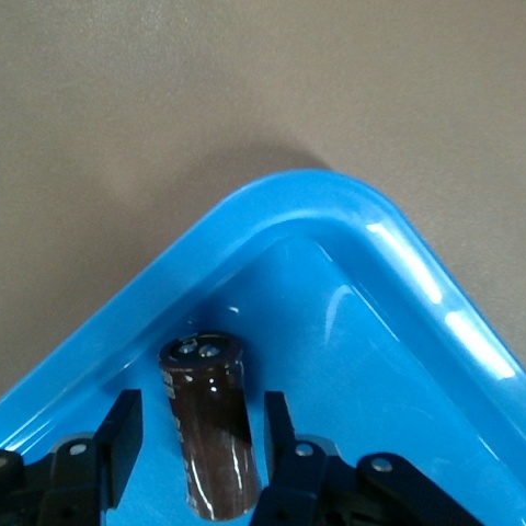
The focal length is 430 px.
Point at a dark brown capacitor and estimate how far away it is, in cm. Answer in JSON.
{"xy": [201, 364], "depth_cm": 13.6}
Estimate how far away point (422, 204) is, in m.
0.146
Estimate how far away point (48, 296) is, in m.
0.164
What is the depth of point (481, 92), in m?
0.136
